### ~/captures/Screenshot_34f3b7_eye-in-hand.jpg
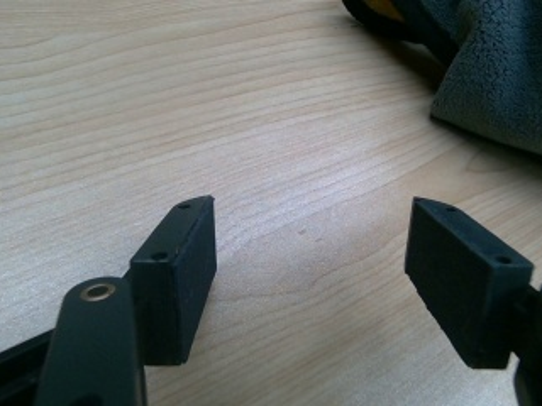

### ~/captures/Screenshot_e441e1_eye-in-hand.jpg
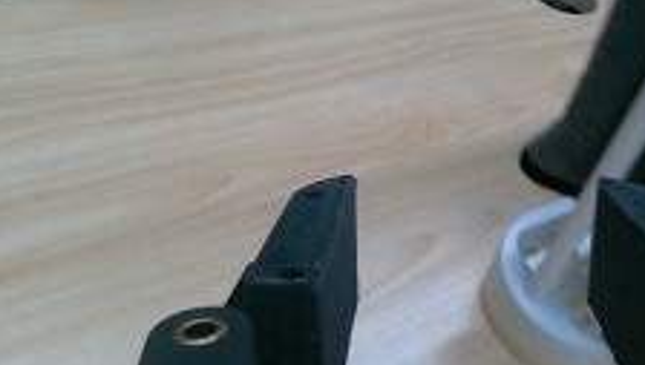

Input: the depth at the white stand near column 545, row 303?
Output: 21.4 cm, roughly.
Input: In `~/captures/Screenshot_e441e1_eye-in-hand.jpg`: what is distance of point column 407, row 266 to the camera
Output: About 25.5 cm.
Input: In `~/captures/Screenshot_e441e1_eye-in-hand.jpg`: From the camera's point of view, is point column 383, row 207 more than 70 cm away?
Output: No
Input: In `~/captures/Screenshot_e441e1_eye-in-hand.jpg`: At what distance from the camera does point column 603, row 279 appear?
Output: 9.3 cm from the camera.
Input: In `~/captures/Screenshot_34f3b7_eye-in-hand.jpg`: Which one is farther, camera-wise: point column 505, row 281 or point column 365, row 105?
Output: Point column 365, row 105, by depth.
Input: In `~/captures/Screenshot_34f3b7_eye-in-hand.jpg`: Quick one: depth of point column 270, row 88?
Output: 17.0 cm.
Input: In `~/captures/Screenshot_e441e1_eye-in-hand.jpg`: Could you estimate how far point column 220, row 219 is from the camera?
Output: Roughly 26.6 cm.
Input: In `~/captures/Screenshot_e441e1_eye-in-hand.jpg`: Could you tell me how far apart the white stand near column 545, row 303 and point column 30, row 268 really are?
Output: Roughly 18.8 cm in a straight line.
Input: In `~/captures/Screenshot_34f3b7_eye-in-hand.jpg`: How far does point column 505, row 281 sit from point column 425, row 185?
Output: It's about 9.6 cm.
